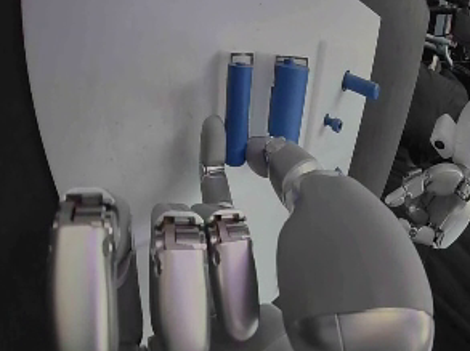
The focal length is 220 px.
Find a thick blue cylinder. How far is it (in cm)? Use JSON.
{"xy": [287, 95], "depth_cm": 15.3}
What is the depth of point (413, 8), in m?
0.367
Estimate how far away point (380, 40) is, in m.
0.301
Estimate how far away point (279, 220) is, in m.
0.252
